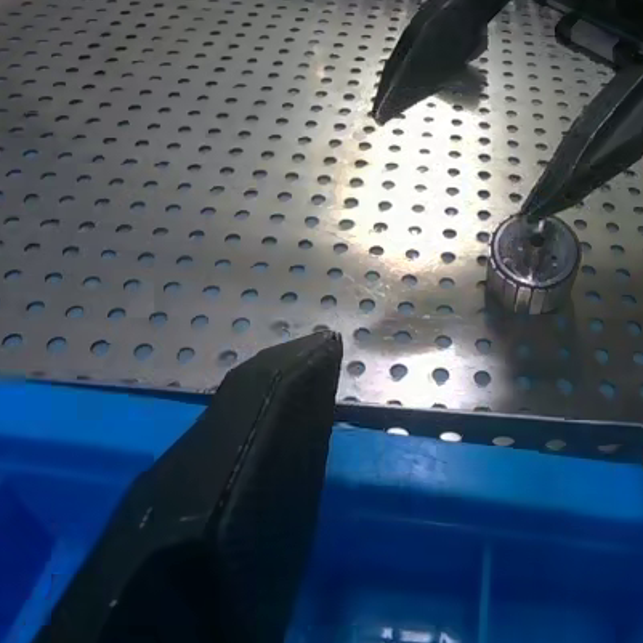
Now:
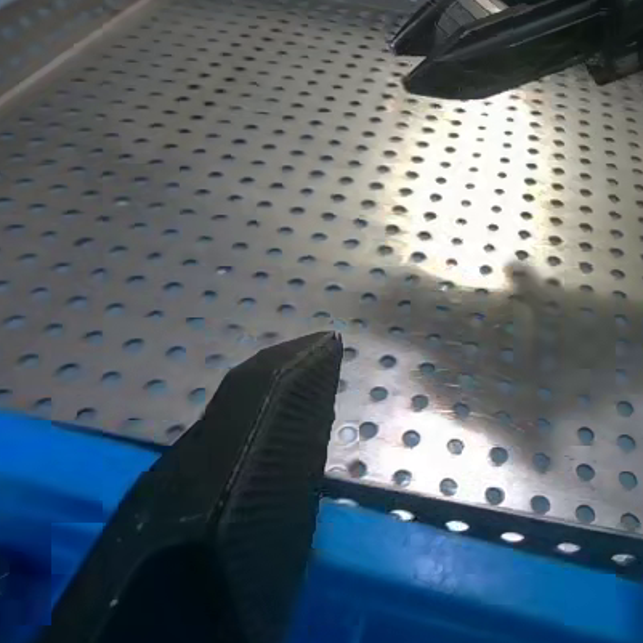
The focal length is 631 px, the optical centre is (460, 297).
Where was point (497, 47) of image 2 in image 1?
moved
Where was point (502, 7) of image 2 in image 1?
moved
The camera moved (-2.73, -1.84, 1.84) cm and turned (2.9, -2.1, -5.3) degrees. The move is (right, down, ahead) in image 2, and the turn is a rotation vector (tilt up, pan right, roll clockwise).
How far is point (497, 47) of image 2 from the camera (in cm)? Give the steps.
Match in image 1: it moved, so can't triangulate
Depth ≈ 22.2 cm
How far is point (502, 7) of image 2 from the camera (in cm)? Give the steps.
Match in image 1: it moved, so can't triangulate
Depth ≈ 23.6 cm
